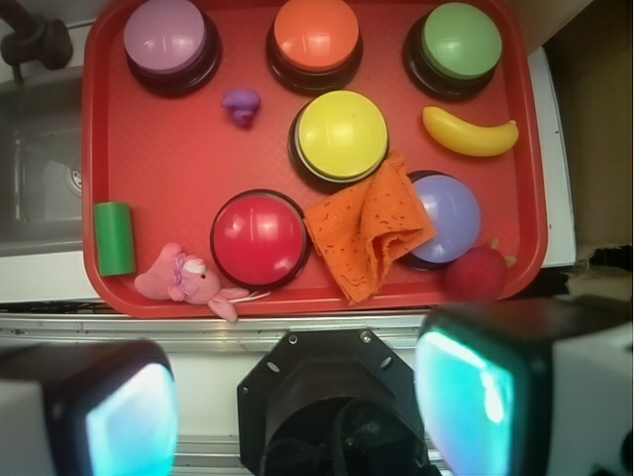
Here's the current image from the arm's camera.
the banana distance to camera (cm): 28
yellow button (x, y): 344,135
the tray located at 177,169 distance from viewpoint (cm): 29
